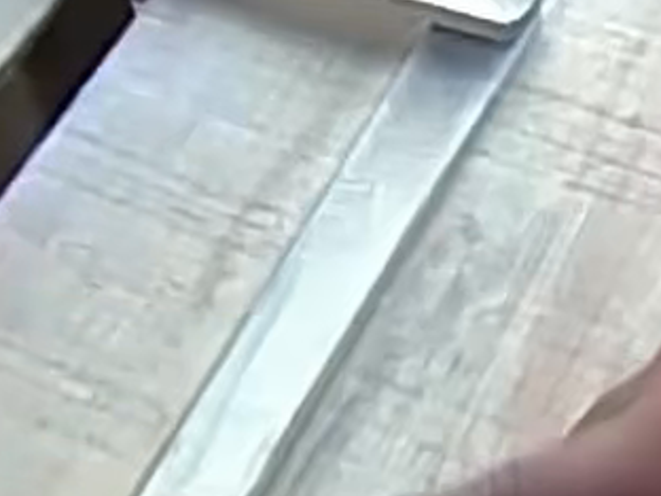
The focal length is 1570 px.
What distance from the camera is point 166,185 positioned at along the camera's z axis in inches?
19.59

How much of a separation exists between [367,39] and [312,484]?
0.157 metres

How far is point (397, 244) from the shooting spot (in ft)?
1.557

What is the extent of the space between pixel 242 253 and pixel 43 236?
0.062 metres

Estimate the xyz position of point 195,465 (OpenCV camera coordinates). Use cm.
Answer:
(-3.7, 6.0, 43.8)

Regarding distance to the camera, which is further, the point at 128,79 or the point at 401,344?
the point at 128,79

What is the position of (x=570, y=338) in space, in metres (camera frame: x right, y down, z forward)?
(0.070, 0.026, 0.453)

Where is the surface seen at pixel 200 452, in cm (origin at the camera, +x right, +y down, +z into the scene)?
(-3.6, 5.7, 44.0)

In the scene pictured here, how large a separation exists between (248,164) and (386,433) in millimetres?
104

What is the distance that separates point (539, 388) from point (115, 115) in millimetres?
167

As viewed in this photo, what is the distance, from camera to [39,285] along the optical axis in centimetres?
48.0

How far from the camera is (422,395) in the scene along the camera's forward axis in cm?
44.9

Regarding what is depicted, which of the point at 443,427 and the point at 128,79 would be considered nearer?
the point at 443,427

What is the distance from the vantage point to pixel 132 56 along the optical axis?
20.78 inches

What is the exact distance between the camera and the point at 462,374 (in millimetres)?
451

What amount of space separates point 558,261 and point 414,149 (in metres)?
0.059

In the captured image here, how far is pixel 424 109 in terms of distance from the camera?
0.502m

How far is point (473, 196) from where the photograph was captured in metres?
0.484

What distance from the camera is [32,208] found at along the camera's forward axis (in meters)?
0.498

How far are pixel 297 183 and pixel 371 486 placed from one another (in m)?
0.105
